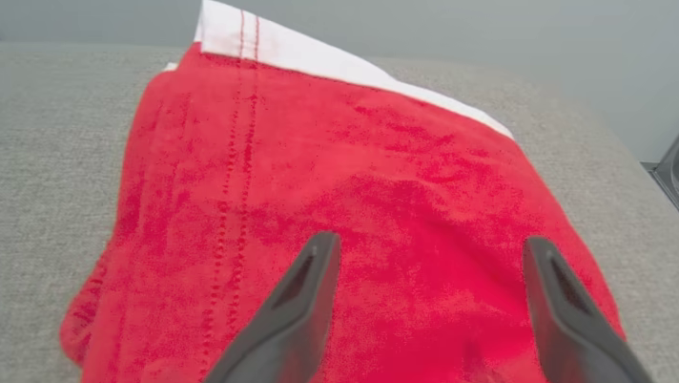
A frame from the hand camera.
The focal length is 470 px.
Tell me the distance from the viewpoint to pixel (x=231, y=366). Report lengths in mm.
around 75 millimetres
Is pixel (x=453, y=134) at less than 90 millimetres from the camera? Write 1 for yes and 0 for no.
0
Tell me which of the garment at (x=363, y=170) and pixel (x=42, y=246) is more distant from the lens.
pixel (x=42, y=246)
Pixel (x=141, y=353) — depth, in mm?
around 107 millimetres
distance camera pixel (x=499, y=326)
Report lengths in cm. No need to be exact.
around 13 centimetres
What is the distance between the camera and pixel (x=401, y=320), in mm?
around 122 millimetres
